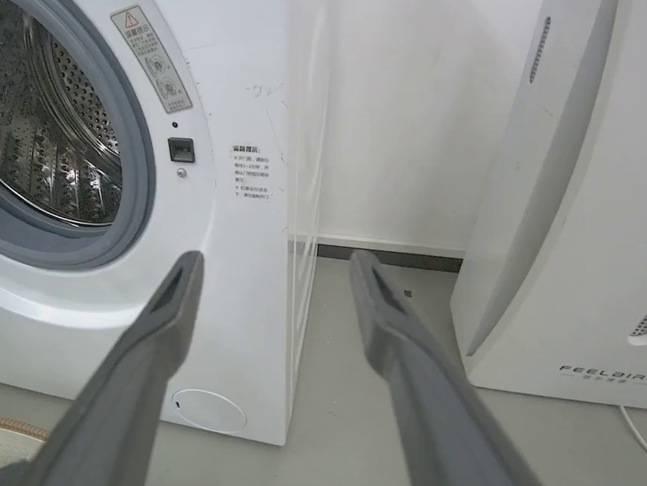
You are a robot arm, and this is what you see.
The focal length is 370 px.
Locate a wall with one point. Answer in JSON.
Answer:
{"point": [407, 123]}
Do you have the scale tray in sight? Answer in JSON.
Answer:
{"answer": false}
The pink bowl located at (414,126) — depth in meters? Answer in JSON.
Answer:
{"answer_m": null}
